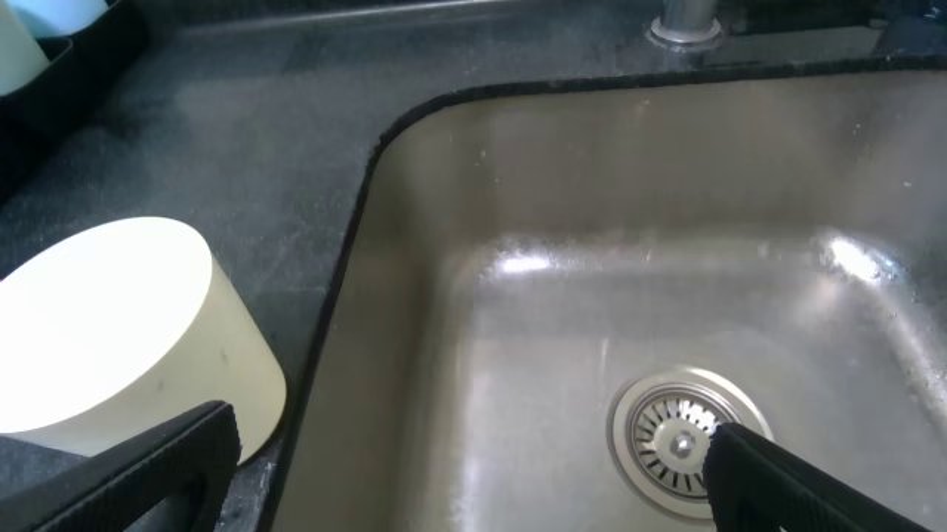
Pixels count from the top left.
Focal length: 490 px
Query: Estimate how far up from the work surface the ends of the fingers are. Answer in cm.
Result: The drop is 9.8 centimetres.
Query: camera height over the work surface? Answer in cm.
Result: It's 19.4 centimetres up.
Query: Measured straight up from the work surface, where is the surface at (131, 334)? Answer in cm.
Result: It's 8.3 centimetres up.
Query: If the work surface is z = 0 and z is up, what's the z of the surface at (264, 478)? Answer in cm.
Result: It's 0.0 centimetres up.
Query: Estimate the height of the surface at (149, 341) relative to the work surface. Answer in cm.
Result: Its height is 8.3 centimetres.
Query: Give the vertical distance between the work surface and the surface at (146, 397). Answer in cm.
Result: It's 7.5 centimetres up.
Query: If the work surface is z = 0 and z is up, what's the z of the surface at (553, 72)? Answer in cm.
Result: Its height is 0.0 centimetres.
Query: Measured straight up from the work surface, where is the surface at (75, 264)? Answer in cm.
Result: Its height is 8.3 centimetres.
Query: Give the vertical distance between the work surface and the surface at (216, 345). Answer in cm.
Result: Its height is 6.7 centimetres.
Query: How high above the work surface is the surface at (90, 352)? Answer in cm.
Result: It's 8.3 centimetres up.
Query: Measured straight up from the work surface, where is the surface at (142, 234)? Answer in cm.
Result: Its height is 8.4 centimetres.
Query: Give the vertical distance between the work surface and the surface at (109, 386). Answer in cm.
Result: It's 8.4 centimetres up.
